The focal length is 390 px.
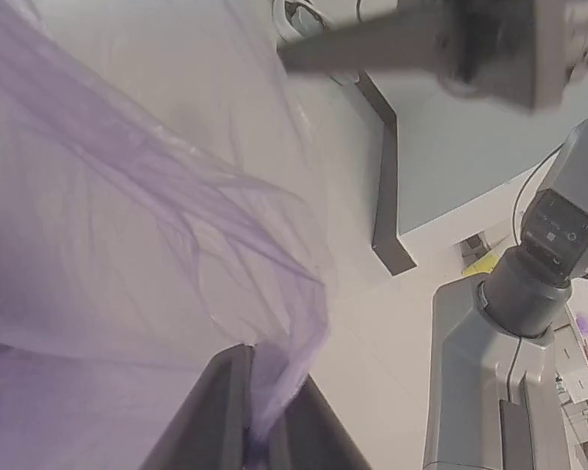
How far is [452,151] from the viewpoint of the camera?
1.416 m

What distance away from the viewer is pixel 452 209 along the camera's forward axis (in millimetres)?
1161

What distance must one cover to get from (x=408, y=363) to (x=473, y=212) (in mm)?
482

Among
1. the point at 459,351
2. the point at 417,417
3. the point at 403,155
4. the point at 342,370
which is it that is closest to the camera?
the point at 459,351

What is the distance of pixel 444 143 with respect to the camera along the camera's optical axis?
151.3 cm

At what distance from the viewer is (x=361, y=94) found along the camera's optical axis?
6.620 ft

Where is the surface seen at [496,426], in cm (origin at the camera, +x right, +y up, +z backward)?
(17.7, -17.3, -31.9)

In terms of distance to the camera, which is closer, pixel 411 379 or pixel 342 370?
pixel 342 370

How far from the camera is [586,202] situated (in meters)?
0.321

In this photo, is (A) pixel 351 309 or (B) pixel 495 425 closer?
(B) pixel 495 425

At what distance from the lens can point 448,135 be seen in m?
1.528

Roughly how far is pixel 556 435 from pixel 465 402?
9.9cm

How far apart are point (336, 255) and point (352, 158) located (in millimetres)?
560

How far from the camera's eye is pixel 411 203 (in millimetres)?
1341

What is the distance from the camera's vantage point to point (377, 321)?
3.651 ft

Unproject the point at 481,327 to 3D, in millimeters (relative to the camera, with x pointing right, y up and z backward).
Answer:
(192, -100, -390)

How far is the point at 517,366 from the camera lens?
0.367 m

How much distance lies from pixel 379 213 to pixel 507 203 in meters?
0.459

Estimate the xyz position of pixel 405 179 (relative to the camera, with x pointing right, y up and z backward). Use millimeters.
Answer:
(435, 204, -1495)

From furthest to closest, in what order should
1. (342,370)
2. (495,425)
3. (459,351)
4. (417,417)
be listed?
(417,417)
(342,370)
(459,351)
(495,425)

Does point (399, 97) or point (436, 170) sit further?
point (399, 97)

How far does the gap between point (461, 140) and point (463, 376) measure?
1265 mm

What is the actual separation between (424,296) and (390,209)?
0.360 m
